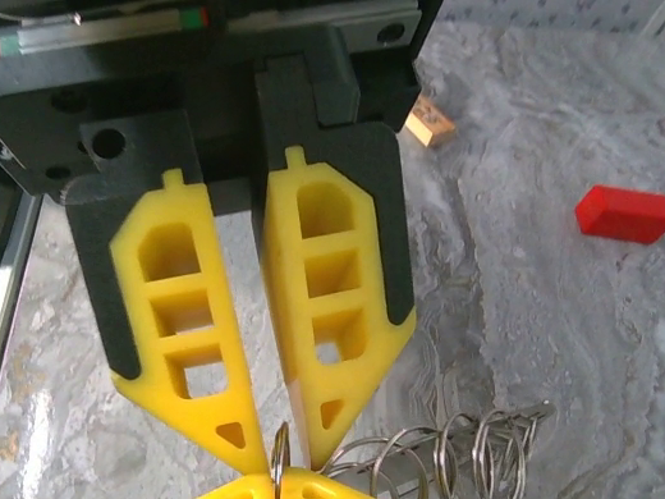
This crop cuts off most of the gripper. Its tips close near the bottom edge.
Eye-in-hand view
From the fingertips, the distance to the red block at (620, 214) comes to 414 millimetres.
